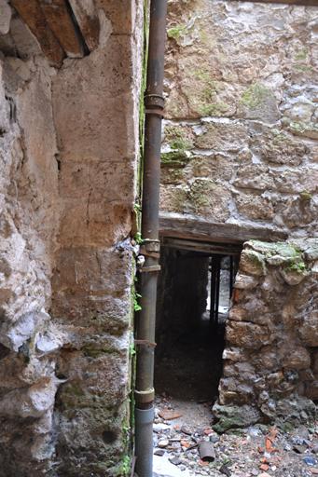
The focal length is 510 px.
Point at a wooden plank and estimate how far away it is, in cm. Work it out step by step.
Pixel: (217, 231)
Edge pixels: (159, 226), (287, 237)
Span in the image = sqrt((287 - 159)^2 + (237 - 226)^2) = 128 px
Physical span ≈ 112.8 cm
Distance = focal length * physical span / span in the image = 510 * 112.8 / 128 = 449.4 cm
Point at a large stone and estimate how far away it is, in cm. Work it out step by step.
Pixel: (224, 136)
Edge pixels: (197, 139), (247, 134)
Span in the image = sqrt((247 - 197)^2 + (139 - 134)^2) = 50 px
Physical span ≈ 44.2 cm
Distance = focal length * physical span / span in the image = 510 * 44.2 / 50 = 450.8 cm
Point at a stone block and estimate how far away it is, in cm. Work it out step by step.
Pixel: (94, 126)
Edge pixels: (55, 111), (134, 142)
Span in the image = sqrt((134 - 55)^2 + (142 - 111)^2) = 85 px
Physical span ≈ 48.1 cm
Distance = focal length * physical span / span in the image = 510 * 48.1 / 85 = 288.6 cm
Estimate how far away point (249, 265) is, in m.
4.304
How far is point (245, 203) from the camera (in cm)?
440.1
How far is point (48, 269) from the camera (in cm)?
291.8
